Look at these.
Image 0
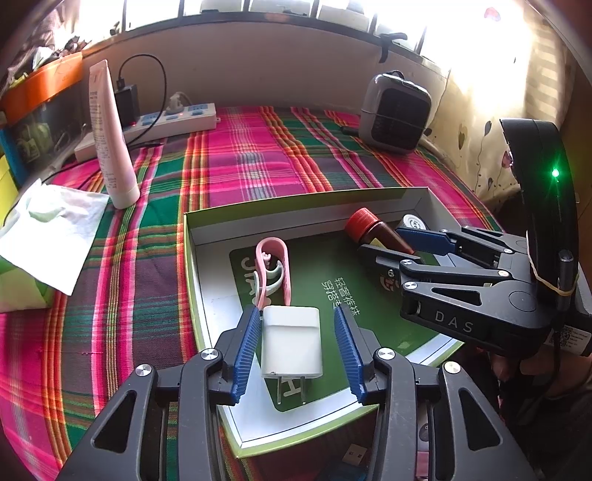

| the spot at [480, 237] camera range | 14.2 centimetres |
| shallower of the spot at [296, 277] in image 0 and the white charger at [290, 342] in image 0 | the white charger at [290, 342] in image 0 |
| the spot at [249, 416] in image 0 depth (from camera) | 10.0 centimetres |
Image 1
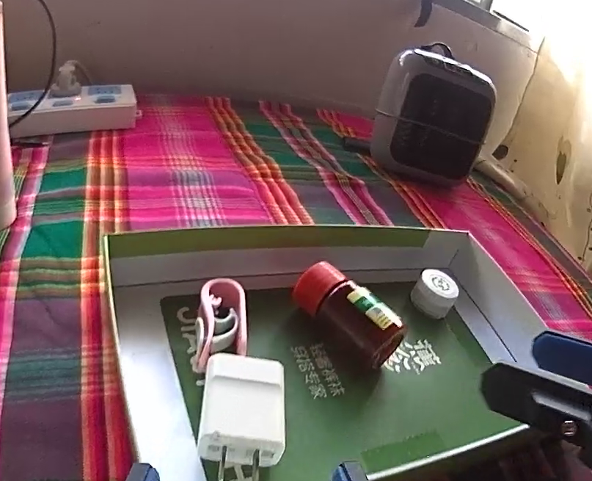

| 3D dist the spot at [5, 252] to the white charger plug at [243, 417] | 17.7 centimetres |
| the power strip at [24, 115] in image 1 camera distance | 34.9 centimetres |
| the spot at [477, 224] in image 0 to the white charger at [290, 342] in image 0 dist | 33.3 centimetres |
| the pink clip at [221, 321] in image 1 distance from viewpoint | 20.5 centimetres |
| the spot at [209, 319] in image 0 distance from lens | 13.3 centimetres |
